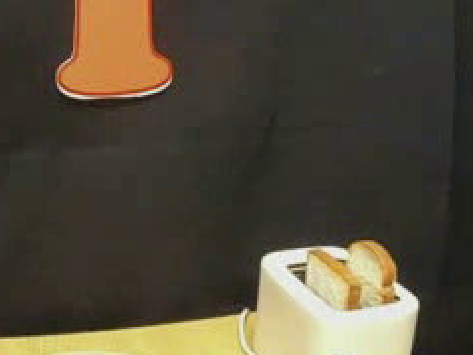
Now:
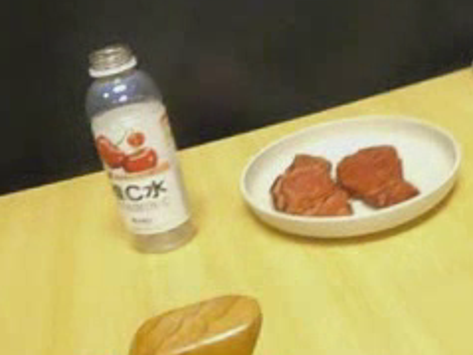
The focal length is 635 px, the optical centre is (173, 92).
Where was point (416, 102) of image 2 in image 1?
[178, 341]
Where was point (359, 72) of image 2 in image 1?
[148, 299]
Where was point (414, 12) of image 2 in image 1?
[201, 261]
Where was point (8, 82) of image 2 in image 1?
out of view
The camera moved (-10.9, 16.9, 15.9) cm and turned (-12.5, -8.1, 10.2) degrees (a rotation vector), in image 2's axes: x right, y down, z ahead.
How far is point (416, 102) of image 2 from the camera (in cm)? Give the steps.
In image 1: (178, 341)
Lens distortion: too large to triangulate
Depth ~ 72.0 cm
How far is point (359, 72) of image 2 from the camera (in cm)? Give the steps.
In image 1: (148, 299)
Lens distortion: too large to triangulate
Depth ~ 79.3 cm
